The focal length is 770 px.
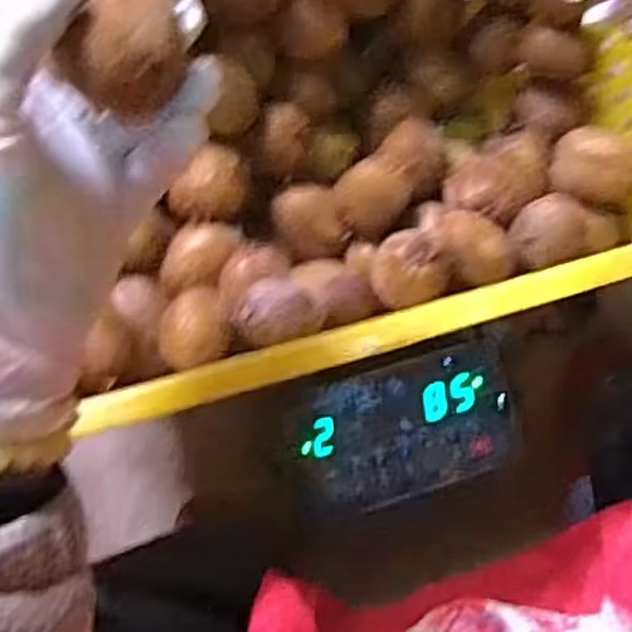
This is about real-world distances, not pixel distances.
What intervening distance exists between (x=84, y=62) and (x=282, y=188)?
32.1cm

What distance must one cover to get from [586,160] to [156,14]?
1.331 feet

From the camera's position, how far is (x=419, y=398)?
639 millimetres

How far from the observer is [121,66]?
0.803 feet

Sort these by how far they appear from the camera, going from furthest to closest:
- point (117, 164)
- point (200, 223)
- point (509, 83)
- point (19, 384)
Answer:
point (509, 83) → point (200, 223) → point (117, 164) → point (19, 384)

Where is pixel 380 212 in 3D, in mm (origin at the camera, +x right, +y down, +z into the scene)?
(47, -75, 538)

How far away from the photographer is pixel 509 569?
1.915 feet

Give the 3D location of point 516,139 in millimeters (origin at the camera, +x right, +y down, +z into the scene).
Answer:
(155, -137, 574)

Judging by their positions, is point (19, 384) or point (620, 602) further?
point (620, 602)

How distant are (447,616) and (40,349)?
0.390m

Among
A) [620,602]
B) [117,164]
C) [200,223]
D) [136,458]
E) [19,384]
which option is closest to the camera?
[19,384]

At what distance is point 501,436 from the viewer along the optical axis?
2.140ft

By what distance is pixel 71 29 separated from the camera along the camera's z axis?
0.806 ft

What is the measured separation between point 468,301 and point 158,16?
0.212 m

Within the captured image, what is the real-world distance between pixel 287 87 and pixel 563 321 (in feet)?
1.224

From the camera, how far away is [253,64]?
1.748ft

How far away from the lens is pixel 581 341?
75.1 centimetres

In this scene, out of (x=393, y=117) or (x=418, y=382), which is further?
(x=418, y=382)

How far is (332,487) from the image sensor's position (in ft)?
2.122

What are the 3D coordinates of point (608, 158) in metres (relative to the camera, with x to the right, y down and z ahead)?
(0.218, -0.119, 0.551)

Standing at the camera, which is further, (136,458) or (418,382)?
(136,458)

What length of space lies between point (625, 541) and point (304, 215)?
0.985ft

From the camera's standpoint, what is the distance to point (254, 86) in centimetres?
52.0
